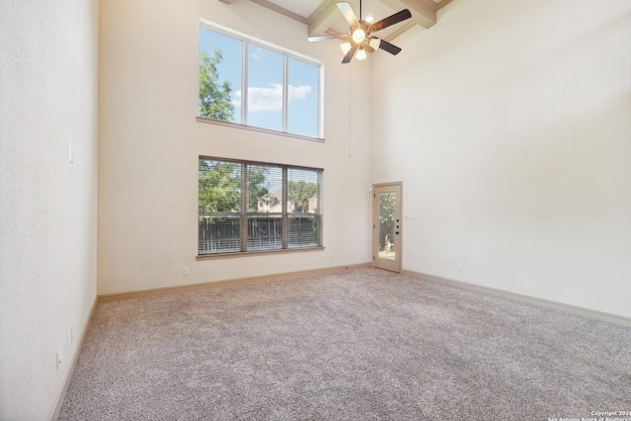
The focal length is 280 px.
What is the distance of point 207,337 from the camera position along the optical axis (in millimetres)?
2928

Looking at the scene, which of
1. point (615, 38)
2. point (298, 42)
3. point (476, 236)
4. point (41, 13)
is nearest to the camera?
point (41, 13)

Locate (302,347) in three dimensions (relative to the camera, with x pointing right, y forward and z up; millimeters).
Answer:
(-132, 2726, -1353)

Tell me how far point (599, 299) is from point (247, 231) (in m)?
5.28

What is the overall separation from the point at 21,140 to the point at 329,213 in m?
5.18

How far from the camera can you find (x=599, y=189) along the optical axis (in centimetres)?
355

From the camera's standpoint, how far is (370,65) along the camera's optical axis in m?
6.77

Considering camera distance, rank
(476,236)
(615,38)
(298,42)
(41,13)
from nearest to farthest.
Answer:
(41,13)
(615,38)
(476,236)
(298,42)

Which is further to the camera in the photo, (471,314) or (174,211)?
(174,211)

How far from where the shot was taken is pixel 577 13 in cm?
373

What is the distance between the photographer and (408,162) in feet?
19.5

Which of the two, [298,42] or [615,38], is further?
[298,42]

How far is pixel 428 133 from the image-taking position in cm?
558

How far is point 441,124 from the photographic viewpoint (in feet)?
17.5

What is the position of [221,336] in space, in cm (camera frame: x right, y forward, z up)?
(-101, 295, -135)

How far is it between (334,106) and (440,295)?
4426 mm

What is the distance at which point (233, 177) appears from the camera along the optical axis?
16.7 ft

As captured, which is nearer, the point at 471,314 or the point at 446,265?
the point at 471,314

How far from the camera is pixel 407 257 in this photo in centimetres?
592

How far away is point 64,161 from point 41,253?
861 mm

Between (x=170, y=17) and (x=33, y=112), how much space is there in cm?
412

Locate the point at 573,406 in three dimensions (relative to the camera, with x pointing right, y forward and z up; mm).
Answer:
(1802, 1914, -1366)

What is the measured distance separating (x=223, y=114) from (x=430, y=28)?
14.6 feet
